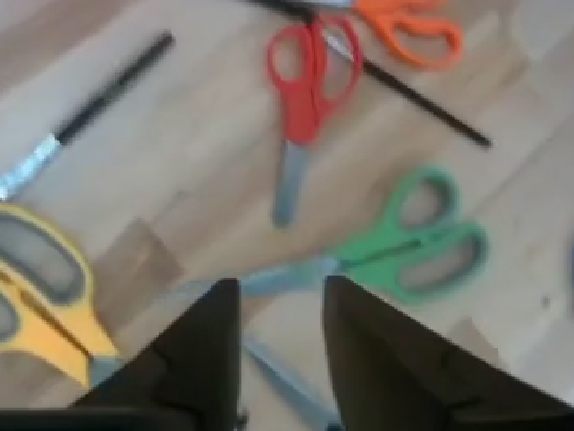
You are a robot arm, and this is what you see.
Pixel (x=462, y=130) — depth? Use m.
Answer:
about 0.339 meters
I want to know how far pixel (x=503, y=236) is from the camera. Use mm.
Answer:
about 346 millimeters
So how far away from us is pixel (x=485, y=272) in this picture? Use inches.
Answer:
about 13.4 inches
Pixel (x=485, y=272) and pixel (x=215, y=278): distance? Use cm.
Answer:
about 17.1 centimeters
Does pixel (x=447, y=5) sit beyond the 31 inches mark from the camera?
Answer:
no
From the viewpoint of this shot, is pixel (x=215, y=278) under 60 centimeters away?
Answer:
yes
